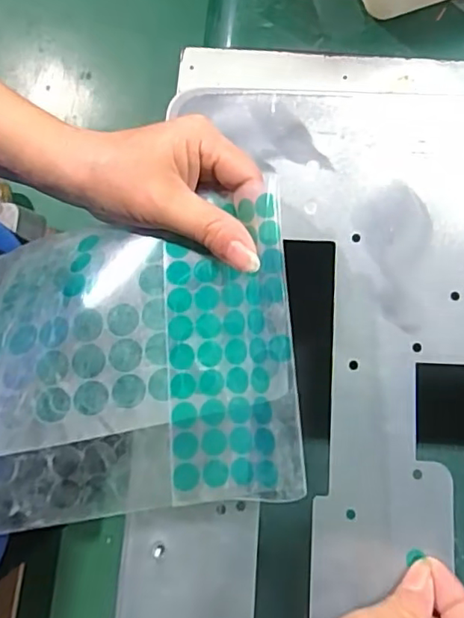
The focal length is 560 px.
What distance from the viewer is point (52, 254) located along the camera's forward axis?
30.6 cm

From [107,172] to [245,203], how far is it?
66 millimetres

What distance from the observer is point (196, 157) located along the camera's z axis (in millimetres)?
262

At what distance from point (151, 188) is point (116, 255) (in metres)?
0.043

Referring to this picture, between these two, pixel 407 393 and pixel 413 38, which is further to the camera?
pixel 413 38

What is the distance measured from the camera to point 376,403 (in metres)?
0.307

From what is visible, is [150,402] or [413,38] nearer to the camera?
[150,402]

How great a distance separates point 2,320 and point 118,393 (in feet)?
0.240

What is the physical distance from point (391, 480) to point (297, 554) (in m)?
0.147

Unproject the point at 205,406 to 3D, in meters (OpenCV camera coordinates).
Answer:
(-0.010, 0.041, 0.281)

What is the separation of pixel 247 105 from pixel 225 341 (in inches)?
5.48

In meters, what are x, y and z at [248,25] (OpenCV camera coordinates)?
(0.013, -0.245, 0.445)

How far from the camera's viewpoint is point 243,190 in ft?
0.879

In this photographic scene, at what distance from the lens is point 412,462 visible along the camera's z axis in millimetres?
304

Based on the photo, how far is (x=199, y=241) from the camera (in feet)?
0.882

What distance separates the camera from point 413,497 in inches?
12.01

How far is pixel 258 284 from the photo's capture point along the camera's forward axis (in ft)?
0.879

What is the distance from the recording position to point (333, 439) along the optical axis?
1.023 ft

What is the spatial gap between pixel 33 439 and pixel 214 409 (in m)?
0.077

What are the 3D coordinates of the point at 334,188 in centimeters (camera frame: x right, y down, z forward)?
(5.9, -7.0, 30.9)
